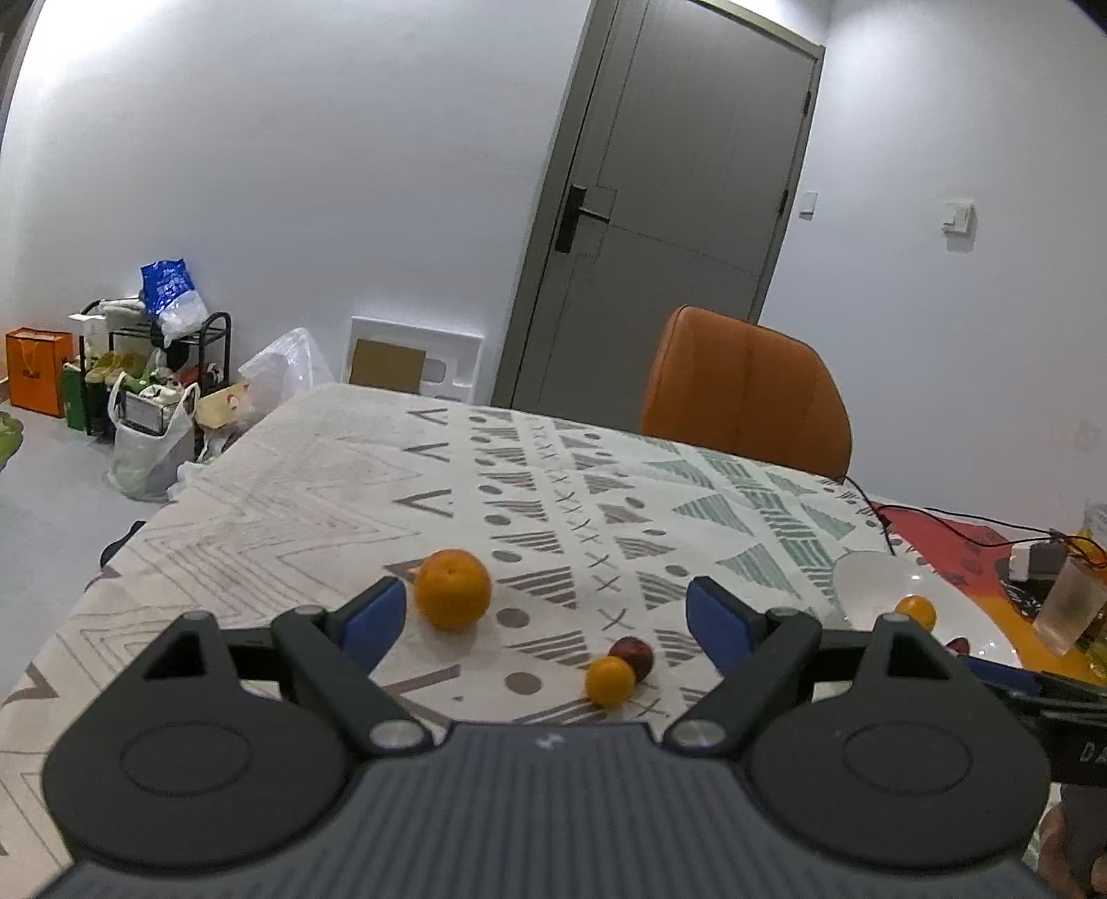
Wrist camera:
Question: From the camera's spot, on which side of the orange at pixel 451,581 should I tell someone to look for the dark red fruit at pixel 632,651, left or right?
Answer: right

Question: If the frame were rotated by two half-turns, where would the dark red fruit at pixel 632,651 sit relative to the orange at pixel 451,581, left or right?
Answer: right

